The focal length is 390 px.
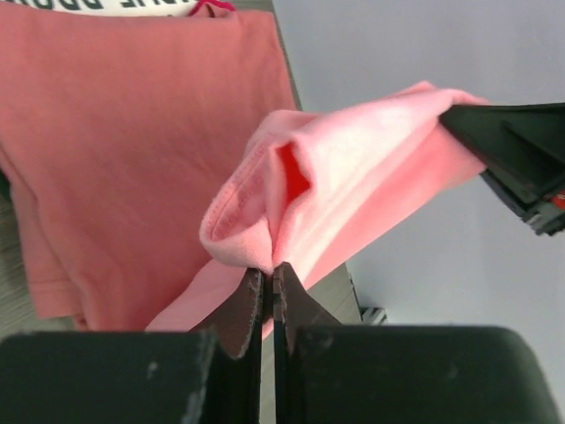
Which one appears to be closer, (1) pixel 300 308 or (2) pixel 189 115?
(1) pixel 300 308

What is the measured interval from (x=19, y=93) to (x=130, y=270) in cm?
11.5

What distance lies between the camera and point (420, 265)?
0.57 m

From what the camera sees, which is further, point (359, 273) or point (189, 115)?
point (359, 273)

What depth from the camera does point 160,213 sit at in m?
0.26

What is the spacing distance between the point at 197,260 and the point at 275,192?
15.3cm

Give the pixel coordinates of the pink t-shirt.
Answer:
(358,182)

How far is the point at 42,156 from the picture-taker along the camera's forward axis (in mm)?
213

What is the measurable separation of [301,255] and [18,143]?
0.545ft

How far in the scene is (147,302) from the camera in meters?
0.24

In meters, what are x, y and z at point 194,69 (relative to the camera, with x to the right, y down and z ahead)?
(-0.068, -0.111, 0.301)

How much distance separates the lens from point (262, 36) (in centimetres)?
34.6

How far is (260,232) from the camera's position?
0.13 m

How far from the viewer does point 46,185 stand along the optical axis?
0.694 feet

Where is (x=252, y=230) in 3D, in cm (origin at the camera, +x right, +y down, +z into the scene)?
(-1.0, 0.6, 12.8)

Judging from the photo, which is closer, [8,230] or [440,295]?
[8,230]

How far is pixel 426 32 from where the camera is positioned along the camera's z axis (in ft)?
1.46

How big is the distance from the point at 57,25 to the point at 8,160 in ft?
0.30
